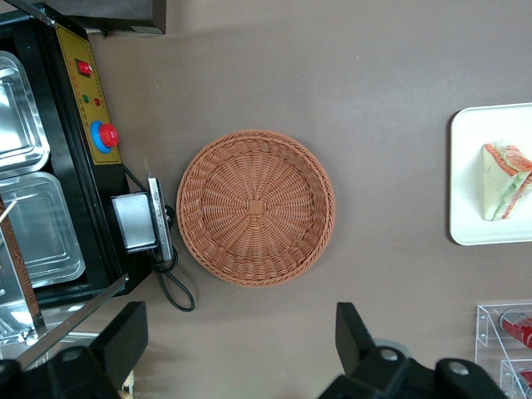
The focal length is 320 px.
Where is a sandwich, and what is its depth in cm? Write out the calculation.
Position in the image: (506, 180)
Edge pixels: (507, 145), (507, 218)
Span in pixels = 218 - 145 = 73 px
Real span ≈ 13.7 cm
Depth = focal length · real span / span in pixels = 320 · 13.7 / 73 = 60.1 cm
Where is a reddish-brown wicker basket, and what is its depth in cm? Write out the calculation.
Position in the image: (257, 207)
Edge pixels: (177, 208), (334, 208)
Span in pixels = 334 - 177 = 157 px
Real span ≈ 28.8 cm
Depth = focal length · real span / span in pixels = 320 · 28.8 / 157 = 58.7 cm
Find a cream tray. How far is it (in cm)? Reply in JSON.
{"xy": [465, 182], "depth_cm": 62.1}
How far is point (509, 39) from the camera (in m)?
0.580
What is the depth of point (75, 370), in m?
0.096
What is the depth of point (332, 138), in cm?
61.9
